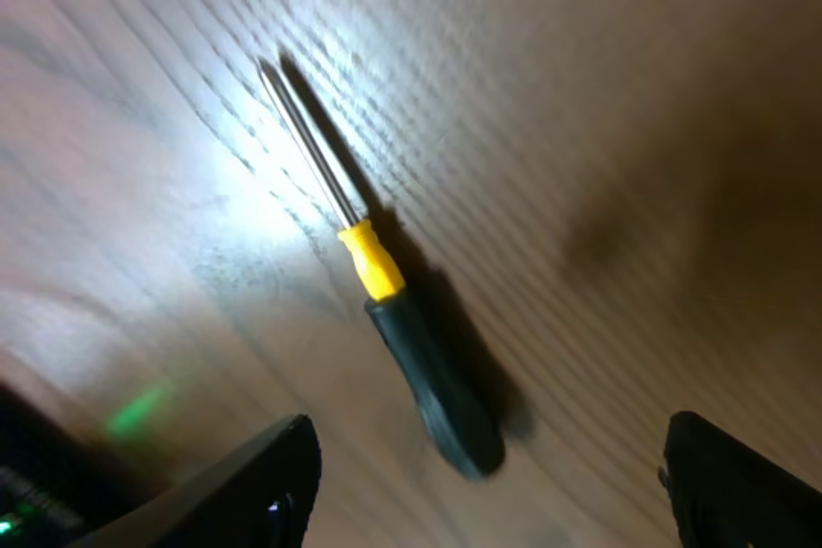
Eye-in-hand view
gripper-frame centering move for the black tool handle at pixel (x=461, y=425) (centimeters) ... left 1 and down 5
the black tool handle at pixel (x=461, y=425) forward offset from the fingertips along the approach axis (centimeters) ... 6
